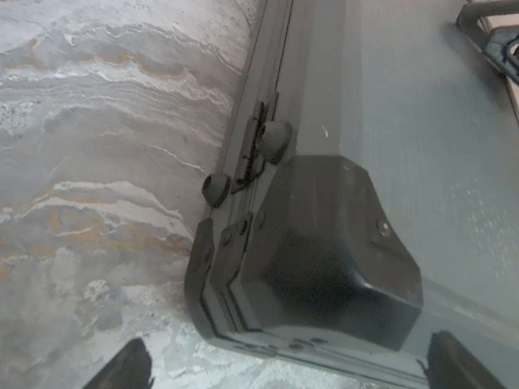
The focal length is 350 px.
The round black latch @ <276, 130> lies ahead of the gripper tips, along the gripper axis, by 5.6 cm.
The lateral move that lines the hand up with the round black latch @ <276, 130> is 0.5 cm left.
Counting only the direction the gripper points, the grey case @ <379, 233> is ahead of the jaw tips by 2.5 cm.
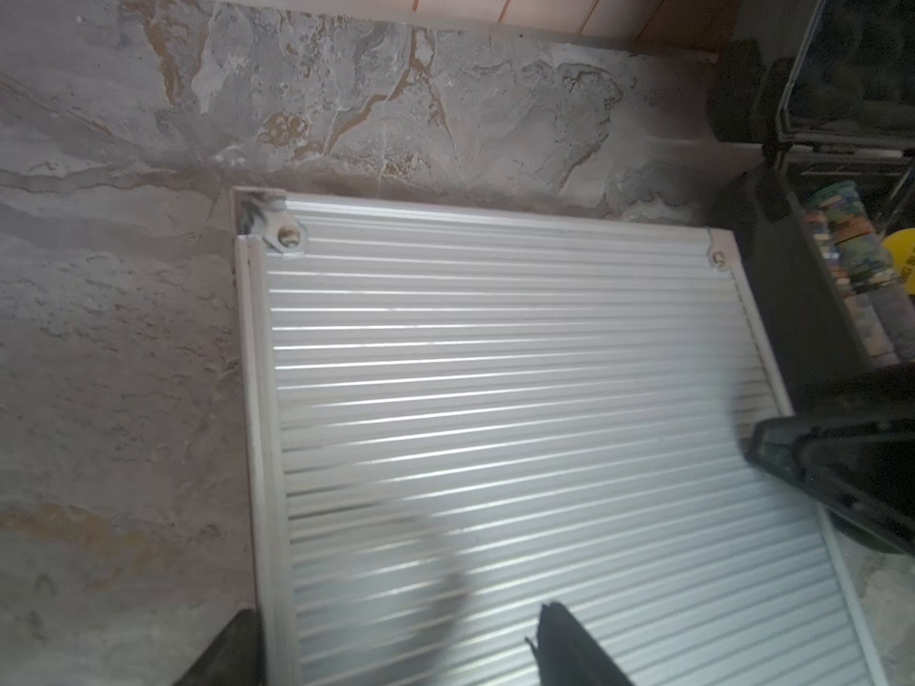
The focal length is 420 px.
The lid @ <887, 74> lies ahead of the gripper tips, along the gripper axis, by 26.6 cm.
The lateral move that lines the hand up with the lid @ <887, 74> is 31.4 cm right.
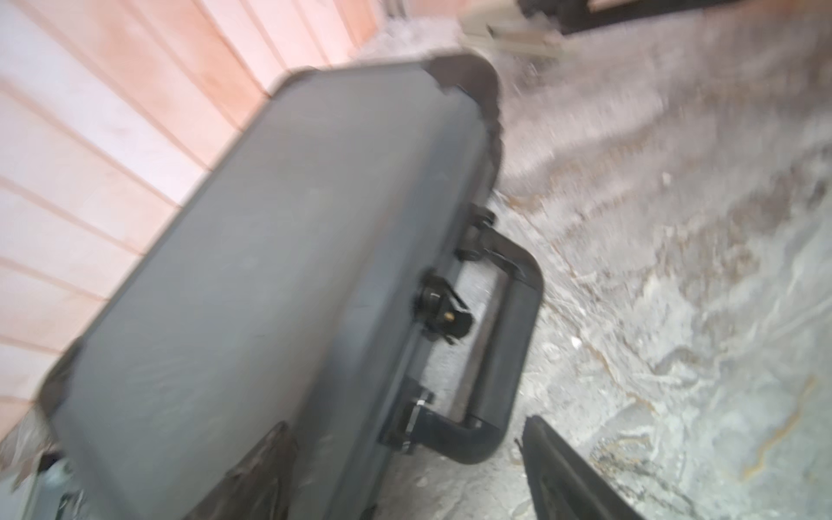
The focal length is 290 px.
The black carry handle @ <466, 441> lies ahead of the gripper tips, along the gripper axis, by 4.2 cm.
The lateral move that lines the hand up with the black carry handle @ <466, 441> is 3.2 cm right.
